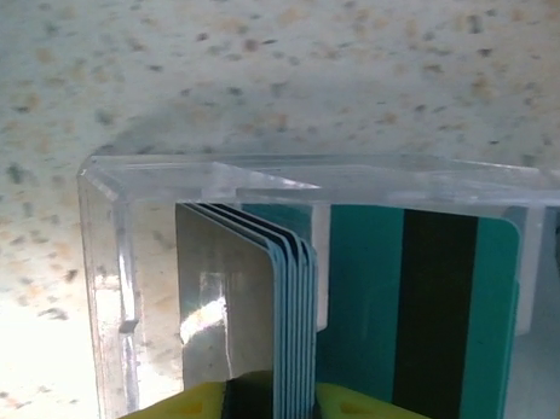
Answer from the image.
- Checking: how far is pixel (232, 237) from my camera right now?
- 82 millimeters
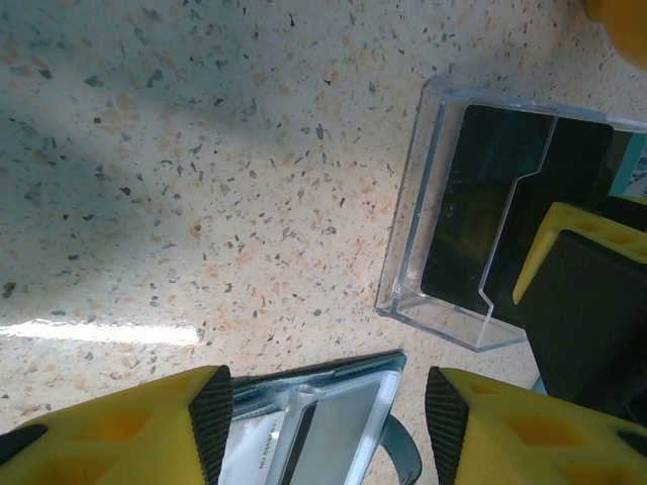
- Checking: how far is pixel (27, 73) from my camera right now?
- 82 millimeters
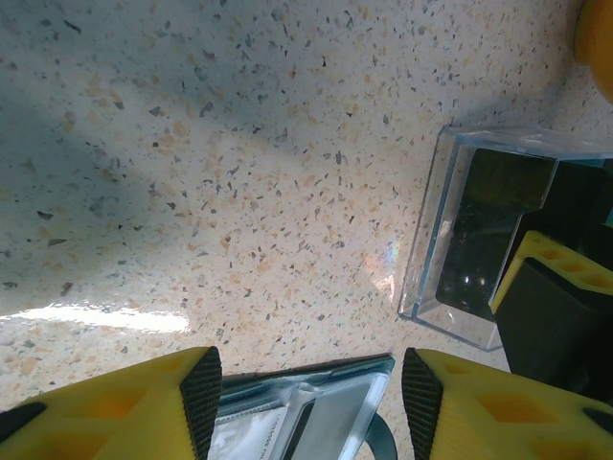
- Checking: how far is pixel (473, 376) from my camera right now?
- 73 millimeters
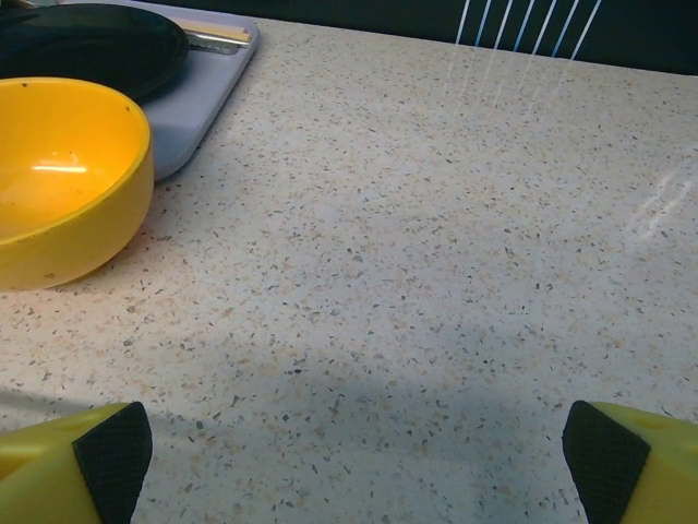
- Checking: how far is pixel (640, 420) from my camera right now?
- 78 millimeters
